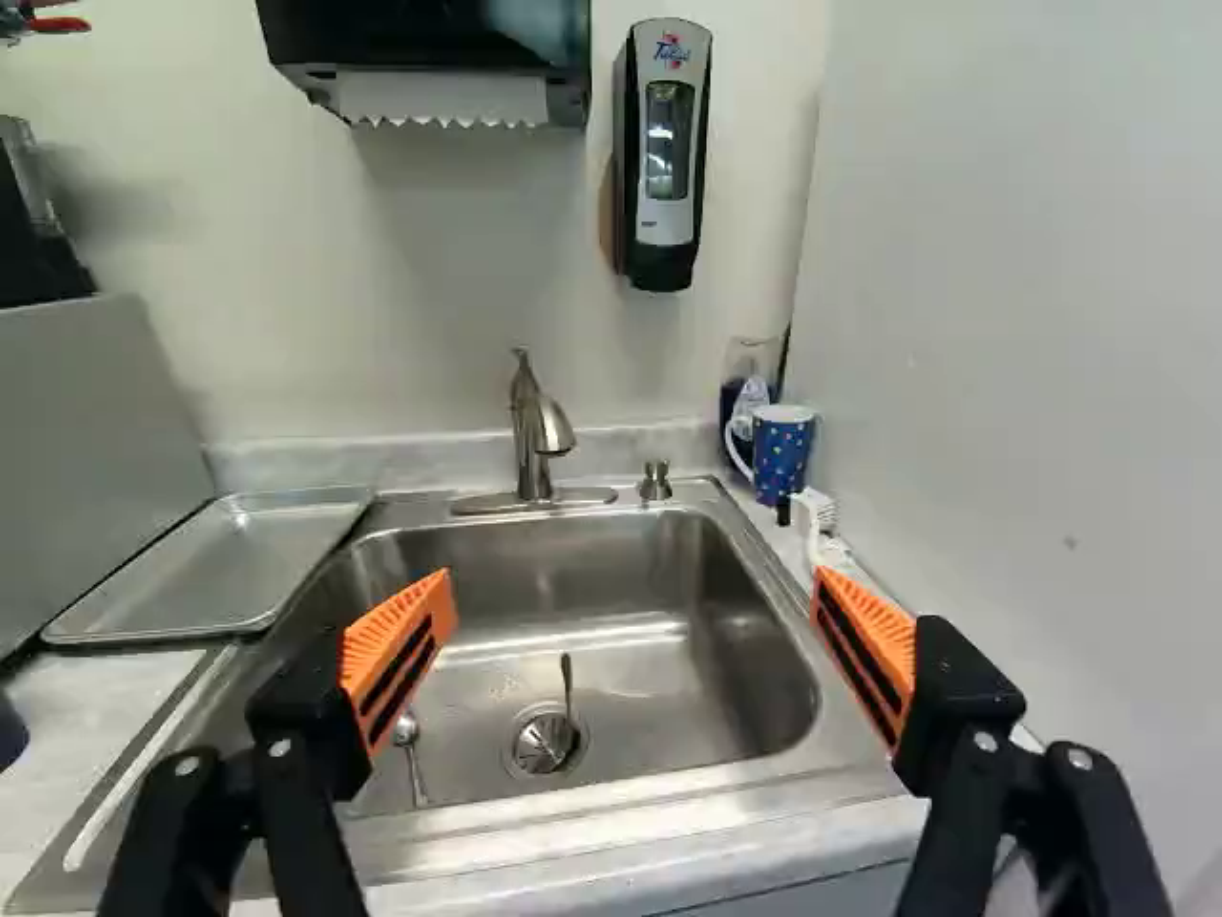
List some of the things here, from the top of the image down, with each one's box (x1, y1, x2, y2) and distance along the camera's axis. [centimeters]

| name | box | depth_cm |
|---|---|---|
| black paper towel dispenser | [258, 0, 590, 128] | 40.9 |
| metal faucet | [451, 348, 617, 516] | 48.4 |
| blue polka dot mug | [729, 405, 819, 506] | 65.4 |
| stainless steel sink | [10, 480, 899, 913] | 63.1 |
| metal baking tray | [42, 487, 372, 646] | 57.8 |
| white scrub brush | [790, 487, 838, 539] | 61.3 |
| metal sink drain strainer | [504, 703, 588, 778] | 59.9 |

